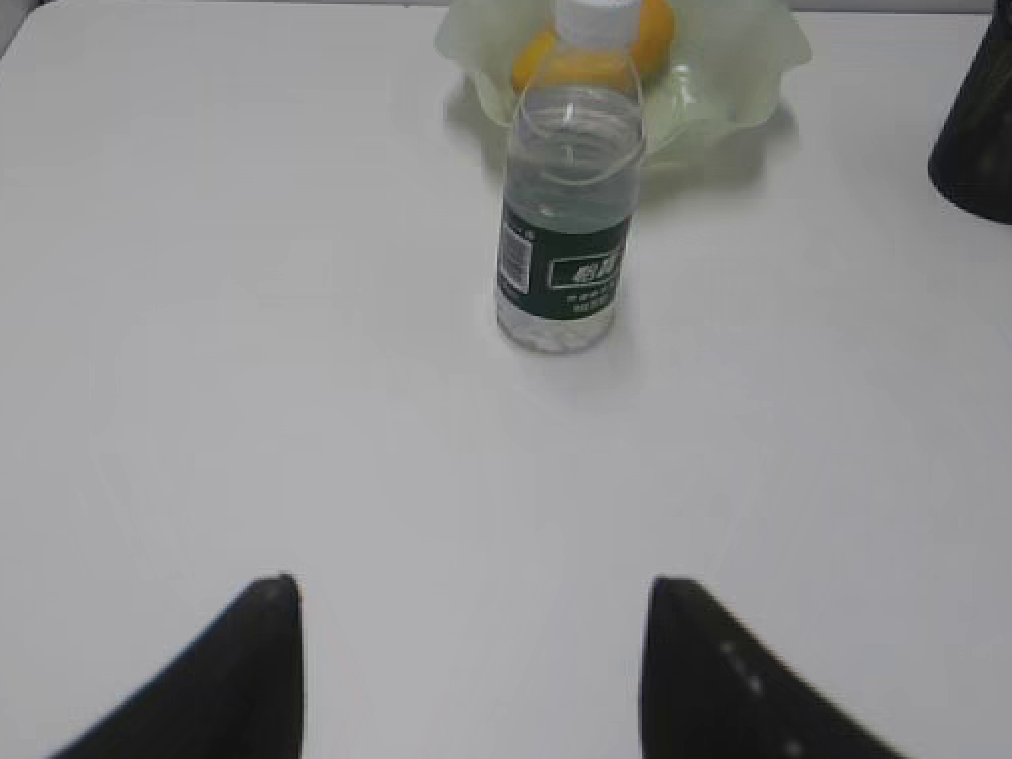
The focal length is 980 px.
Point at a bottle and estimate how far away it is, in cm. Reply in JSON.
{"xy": [575, 144], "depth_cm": 39.6}
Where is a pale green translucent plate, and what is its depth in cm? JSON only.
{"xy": [738, 42], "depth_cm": 59.5}
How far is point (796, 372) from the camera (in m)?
0.469
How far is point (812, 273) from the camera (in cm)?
51.4
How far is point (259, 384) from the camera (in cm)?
46.1
